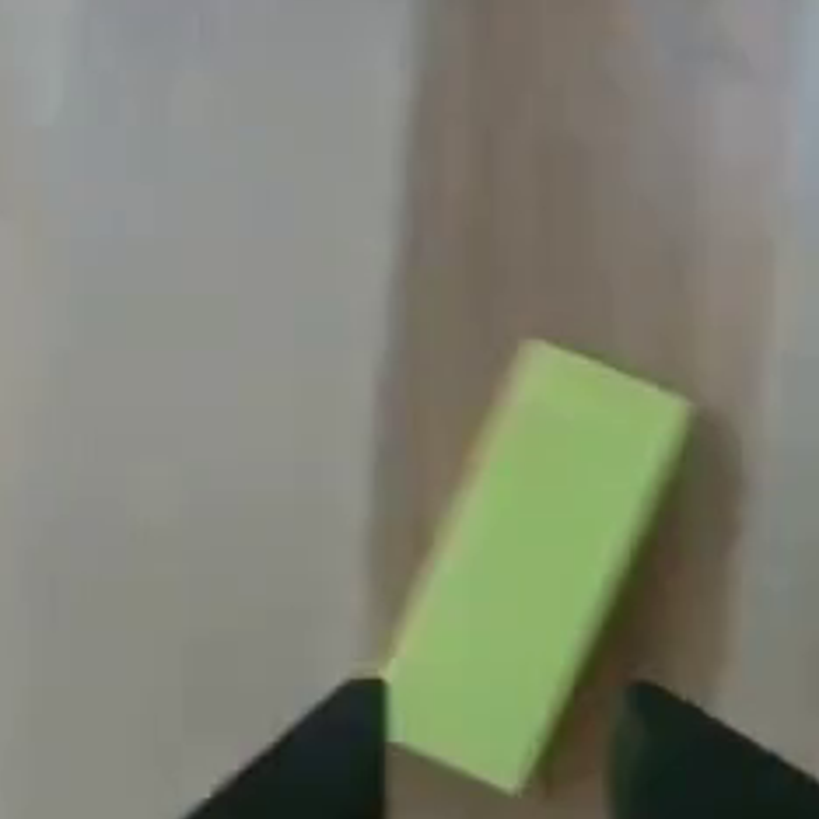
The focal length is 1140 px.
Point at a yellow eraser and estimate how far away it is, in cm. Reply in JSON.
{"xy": [551, 516], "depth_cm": 12.4}
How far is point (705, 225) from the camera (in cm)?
12.9
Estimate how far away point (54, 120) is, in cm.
14.1
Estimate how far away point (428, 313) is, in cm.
13.5
